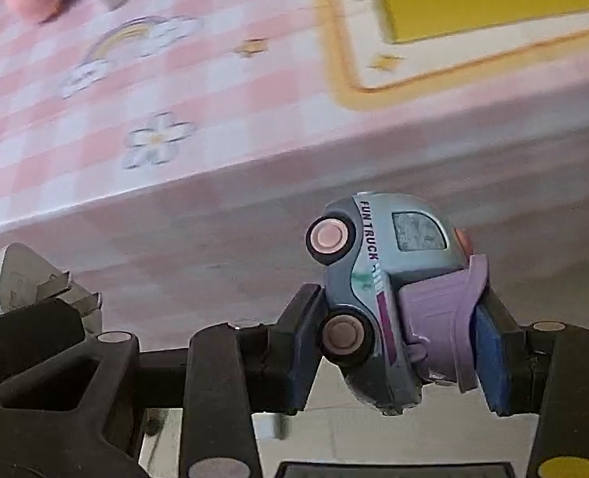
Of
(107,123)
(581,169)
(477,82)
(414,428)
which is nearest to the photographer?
(477,82)

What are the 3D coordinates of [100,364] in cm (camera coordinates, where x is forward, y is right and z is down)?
(8.7, -3.0, 2.0)

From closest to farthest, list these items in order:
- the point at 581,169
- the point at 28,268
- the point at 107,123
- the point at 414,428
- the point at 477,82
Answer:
the point at 28,268
the point at 477,82
the point at 581,169
the point at 107,123
the point at 414,428

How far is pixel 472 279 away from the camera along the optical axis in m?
0.125

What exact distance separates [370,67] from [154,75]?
13.8 centimetres

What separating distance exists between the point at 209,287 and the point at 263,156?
4.57 inches

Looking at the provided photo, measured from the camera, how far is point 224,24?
0.358m

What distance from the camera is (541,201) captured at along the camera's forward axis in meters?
0.320

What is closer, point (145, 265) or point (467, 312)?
point (467, 312)

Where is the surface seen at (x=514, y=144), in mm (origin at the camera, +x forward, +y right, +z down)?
(279, 109, -46)

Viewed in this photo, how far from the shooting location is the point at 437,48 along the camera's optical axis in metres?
0.288

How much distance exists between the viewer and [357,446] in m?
0.937

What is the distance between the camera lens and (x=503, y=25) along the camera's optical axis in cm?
28.1

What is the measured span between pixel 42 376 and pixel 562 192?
302 millimetres

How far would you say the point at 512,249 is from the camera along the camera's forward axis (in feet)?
1.177

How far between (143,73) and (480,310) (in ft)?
0.977

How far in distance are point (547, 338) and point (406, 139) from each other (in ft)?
0.642

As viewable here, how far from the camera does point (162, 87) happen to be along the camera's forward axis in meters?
0.342

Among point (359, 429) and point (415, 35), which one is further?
point (359, 429)

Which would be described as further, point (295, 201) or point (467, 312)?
point (295, 201)

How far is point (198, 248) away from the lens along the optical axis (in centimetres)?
33.9

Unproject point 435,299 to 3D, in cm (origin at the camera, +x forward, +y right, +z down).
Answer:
(12.4, 3.0, 1.3)

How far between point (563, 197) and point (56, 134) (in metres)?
0.312
